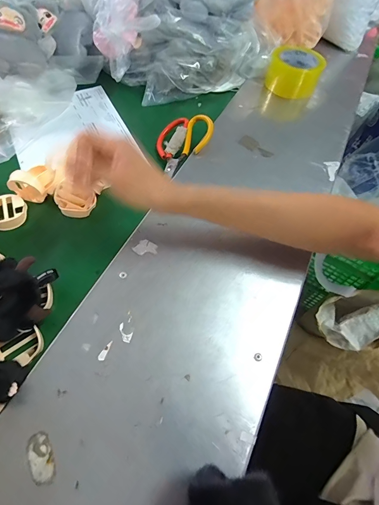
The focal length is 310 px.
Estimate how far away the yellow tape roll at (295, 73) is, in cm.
65.9
